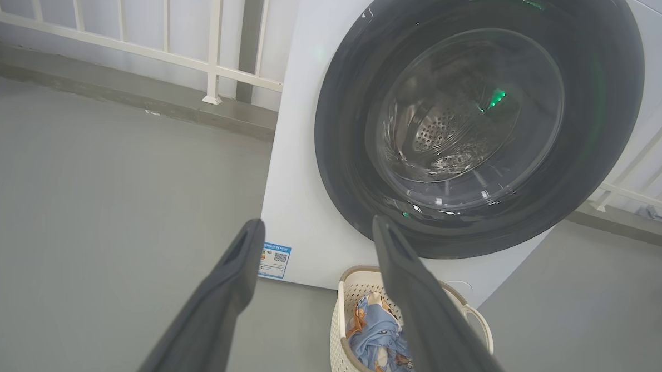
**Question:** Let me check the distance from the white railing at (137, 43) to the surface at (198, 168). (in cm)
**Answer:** 63.2 centimetres

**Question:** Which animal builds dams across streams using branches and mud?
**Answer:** The beaver

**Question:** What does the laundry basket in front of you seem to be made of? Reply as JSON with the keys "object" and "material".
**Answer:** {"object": "laundry basket", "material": "plastic"}

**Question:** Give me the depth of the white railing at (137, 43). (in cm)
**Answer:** 106.1 centimetres

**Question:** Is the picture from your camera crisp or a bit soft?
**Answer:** A bit soft

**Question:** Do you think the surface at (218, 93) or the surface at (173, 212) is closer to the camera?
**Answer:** the surface at (173, 212)

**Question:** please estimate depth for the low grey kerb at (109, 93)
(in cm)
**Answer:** 107.5 centimetres

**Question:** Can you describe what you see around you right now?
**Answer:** I'm facing a white front-loading washing machine with a large dark round door, standing on a plain grey floor. A pale basket holding some clothes sits in front of it, partly behind my gripper fingers. There is a white railing on a low ledge in the background.

